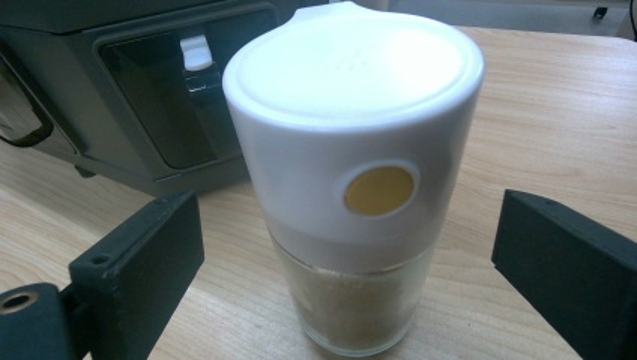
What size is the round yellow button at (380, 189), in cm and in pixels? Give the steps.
True size ~ 1.4 cm
Opposite edges: (348, 206), (411, 175)
Size in pixels = sqrt((411 - 348)**2 + (206 - 175)**2) = 70 px
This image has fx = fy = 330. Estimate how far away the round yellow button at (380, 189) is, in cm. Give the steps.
Depth = focal length * true size / size in pixels = 330 * 1.4 / 70 = 6.6 cm
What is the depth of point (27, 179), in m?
0.256
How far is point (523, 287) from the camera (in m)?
0.084
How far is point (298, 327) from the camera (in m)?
0.157
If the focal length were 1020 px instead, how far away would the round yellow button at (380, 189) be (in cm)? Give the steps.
Depth = focal length * true size / size in pixels = 1020 * 1.4 / 70 = 20.4 cm
